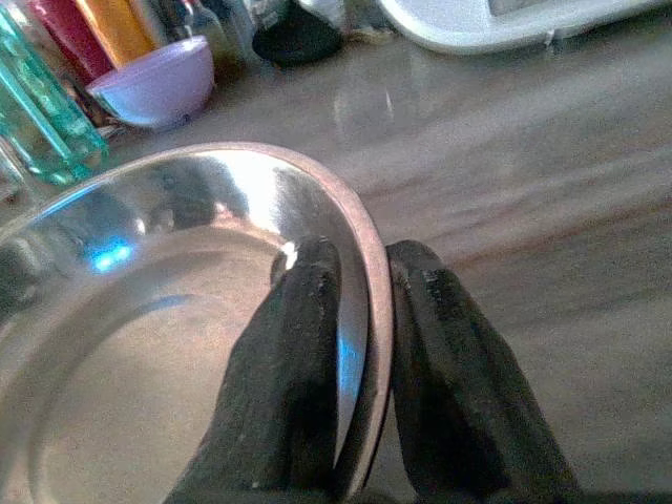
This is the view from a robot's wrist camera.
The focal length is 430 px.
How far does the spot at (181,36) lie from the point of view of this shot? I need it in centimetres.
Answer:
47.5 cm, roughly.
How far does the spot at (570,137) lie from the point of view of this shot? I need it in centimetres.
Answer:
16.9 cm, roughly.
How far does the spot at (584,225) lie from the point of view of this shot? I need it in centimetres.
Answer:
12.8 cm, roughly.
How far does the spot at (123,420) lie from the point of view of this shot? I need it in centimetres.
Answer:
13.1 cm, roughly.
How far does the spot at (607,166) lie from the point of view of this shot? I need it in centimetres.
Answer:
14.6 cm, roughly.
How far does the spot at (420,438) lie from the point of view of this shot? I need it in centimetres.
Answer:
6.7 cm, roughly.
